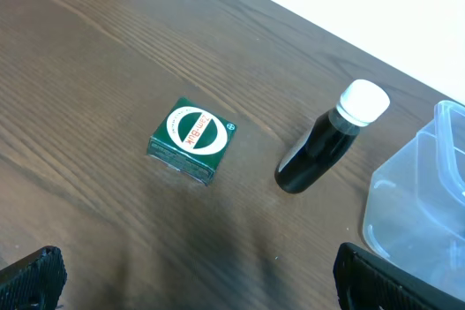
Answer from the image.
(1) Toward the white cap located at (364, 102): must the green box located at (192, 139) shift left or right in the frame?
Solution: right
(2) The camera is staying still. Which way should the container located at (429, 203) move so it's centred from side to side in the photo?
Solution: left
(3) In the wrist camera image, which vertical direction is the container located at (429, 203) from the white cap located at (364, 102)? Reply with down or up.
Solution: down
(4) Ignoring left and right, is the green box located at (192, 139) up or down from the container located at (429, 203) in the picture?
Solution: up
(5) Does 30 centimetres of forward motion overshoot the white cap located at (364, 102), in terms of where the gripper's fingertips end up?
Solution: yes
